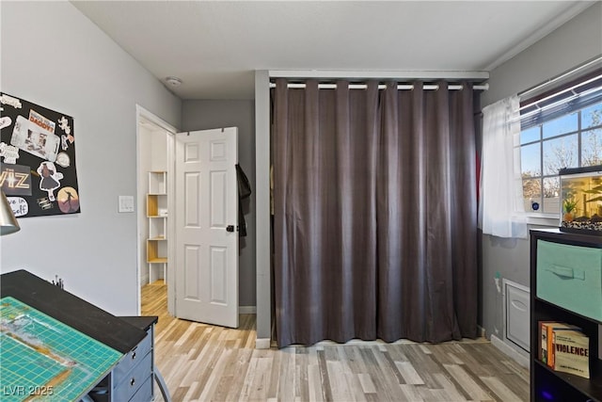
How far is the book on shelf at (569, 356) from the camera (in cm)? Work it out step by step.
Opposite edges: (571, 330), (571, 374)
Real span ≈ 24.2 cm
Span in the image = 374 − 330 = 44 px
Focal length ≈ 300 px
Distance = focal length × real span / span in the image = 300 × 24.2 / 44 = 165.0 cm
